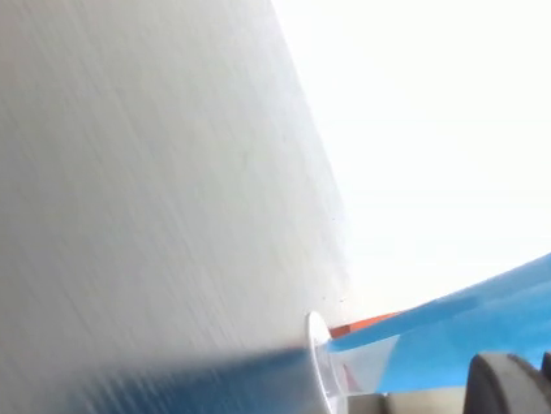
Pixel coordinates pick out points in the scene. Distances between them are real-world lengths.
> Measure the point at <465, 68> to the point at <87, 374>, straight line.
53.2 cm
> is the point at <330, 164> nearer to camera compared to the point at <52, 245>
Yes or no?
no
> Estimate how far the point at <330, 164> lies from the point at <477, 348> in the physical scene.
34.7 cm
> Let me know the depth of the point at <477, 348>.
31.4 cm
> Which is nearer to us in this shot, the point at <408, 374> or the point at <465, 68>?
the point at <408, 374>
